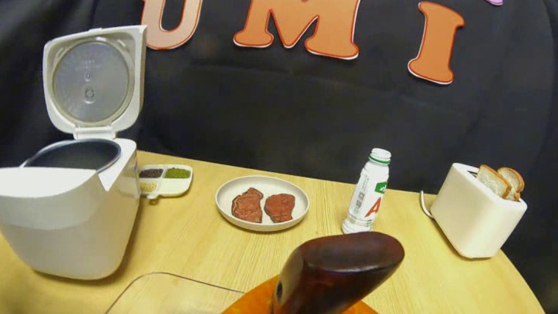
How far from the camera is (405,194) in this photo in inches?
26.04

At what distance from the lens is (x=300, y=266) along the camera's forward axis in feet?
0.205

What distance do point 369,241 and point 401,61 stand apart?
2.388 feet

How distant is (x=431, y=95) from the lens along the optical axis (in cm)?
63.3

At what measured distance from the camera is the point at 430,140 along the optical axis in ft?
2.252

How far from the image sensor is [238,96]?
29.23 inches

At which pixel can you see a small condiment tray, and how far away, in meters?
(166,179), 0.614 meters

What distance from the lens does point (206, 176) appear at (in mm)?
688

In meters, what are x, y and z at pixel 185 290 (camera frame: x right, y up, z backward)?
(-0.144, -0.221, -0.298)

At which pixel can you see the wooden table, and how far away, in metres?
[231, 244], 0.420 metres

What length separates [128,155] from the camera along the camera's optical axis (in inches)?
14.98

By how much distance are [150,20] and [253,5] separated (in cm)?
40.2

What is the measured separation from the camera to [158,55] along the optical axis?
0.733 m

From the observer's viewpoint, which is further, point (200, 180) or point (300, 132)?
point (300, 132)

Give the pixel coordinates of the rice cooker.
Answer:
(65, 210)

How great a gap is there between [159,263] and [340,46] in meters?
0.731

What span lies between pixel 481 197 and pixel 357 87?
0.476 metres

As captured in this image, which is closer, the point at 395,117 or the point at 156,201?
the point at 156,201

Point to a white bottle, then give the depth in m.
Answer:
[366, 190], 0.426 m

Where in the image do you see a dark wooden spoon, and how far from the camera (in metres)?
[335,275], 0.056 metres

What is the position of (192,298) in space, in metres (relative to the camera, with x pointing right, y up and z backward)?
(-0.129, -0.227, -0.284)

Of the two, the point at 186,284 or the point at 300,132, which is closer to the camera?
the point at 186,284
